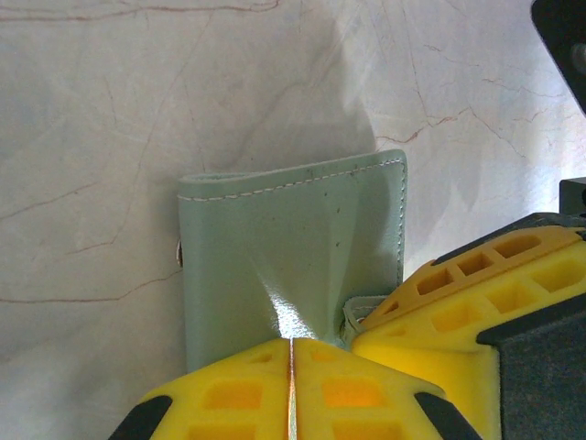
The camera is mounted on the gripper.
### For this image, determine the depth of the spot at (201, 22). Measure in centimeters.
7.2

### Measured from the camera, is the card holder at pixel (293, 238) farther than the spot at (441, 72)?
no

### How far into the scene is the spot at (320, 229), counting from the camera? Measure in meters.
0.089

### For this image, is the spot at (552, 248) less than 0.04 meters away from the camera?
no

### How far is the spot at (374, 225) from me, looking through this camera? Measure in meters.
0.104

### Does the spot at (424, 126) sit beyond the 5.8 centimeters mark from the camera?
yes

